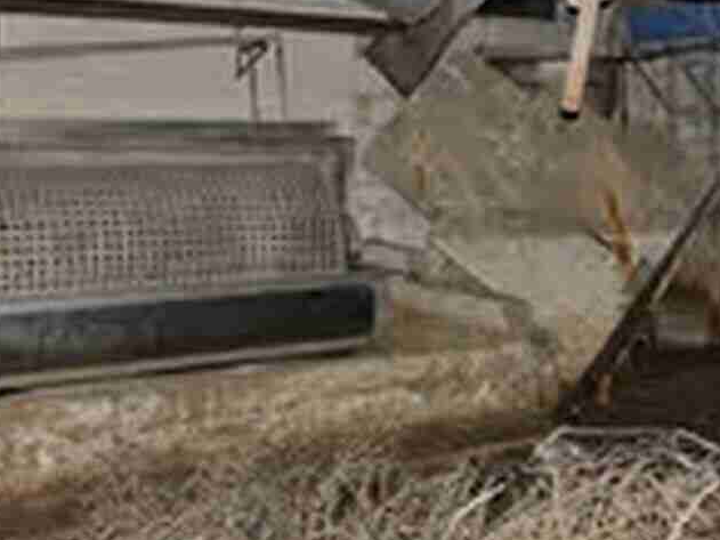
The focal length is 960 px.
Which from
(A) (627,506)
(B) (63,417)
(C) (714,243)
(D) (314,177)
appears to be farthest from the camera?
(C) (714,243)

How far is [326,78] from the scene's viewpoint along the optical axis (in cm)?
719

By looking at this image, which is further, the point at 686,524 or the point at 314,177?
the point at 314,177

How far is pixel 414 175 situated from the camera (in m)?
6.42

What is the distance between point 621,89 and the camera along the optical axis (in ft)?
28.3

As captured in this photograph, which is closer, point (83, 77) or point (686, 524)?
point (686, 524)

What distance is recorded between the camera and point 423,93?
632 cm

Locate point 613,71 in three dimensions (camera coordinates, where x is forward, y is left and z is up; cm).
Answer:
(857, -229, 180)

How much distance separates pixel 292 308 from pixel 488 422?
4.21 ft

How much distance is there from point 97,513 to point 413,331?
3039 mm

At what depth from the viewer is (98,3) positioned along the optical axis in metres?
6.00

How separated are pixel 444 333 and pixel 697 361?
2.67m

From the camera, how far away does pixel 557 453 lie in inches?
115

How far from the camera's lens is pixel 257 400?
477 cm

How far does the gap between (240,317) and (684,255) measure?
3.77m

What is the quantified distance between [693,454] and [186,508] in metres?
2.84

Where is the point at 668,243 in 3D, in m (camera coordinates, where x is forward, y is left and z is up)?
(6.02, -1.92, 0.17)

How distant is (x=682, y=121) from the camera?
27.2ft

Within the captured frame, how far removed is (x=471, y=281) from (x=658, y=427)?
1345mm

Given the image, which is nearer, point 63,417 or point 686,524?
point 686,524

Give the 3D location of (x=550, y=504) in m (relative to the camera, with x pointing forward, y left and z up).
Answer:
(2.35, -0.45, -0.55)

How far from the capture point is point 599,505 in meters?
2.31

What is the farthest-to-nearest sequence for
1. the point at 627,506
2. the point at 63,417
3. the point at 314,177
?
1. the point at 314,177
2. the point at 63,417
3. the point at 627,506
